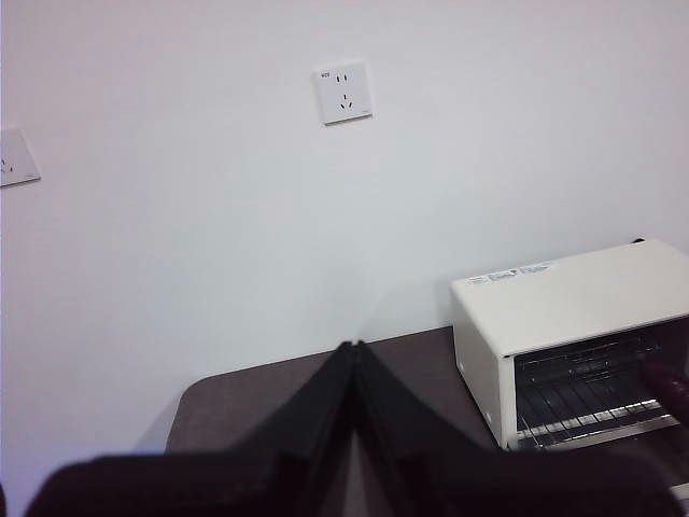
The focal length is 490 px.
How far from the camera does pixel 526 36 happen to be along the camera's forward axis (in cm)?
83.2

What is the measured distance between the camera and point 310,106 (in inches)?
32.79

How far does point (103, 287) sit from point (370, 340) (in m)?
0.54

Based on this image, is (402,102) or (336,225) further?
(336,225)

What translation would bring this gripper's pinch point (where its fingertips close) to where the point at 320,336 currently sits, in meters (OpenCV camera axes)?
(-0.069, 0.133, 0.905)

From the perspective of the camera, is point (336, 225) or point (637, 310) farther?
point (336, 225)

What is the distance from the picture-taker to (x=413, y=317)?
1039 millimetres

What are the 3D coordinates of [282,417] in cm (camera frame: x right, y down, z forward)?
(-1.3, 2.9, 9.0)

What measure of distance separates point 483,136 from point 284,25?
393mm

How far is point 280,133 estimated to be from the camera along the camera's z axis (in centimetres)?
84.6

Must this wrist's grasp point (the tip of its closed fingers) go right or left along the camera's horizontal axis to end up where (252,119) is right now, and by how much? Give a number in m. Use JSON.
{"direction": "left", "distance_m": 0.171}

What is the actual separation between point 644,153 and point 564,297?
0.43 metres

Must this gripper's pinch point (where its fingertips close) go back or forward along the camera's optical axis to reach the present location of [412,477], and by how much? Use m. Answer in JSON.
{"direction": "back", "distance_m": 0.062}

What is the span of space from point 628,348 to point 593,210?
33.0 centimetres

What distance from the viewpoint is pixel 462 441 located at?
84mm

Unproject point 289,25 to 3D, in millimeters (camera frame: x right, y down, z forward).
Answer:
(-101, -372, 780)

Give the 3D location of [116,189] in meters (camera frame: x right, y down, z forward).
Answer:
(-0.408, -0.122, 0.849)

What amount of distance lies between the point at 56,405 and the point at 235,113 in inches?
27.50

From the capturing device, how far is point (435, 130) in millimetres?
876

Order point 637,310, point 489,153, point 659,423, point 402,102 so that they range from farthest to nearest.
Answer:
point 489,153, point 402,102, point 659,423, point 637,310

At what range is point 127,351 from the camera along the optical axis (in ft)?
3.20

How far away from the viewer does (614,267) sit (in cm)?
75.8

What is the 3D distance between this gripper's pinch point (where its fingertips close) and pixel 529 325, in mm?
596

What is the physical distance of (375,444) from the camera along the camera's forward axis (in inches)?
3.55

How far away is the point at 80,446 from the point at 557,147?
1.14 m

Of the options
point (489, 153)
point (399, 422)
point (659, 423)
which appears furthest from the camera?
point (489, 153)

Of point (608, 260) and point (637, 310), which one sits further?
point (608, 260)
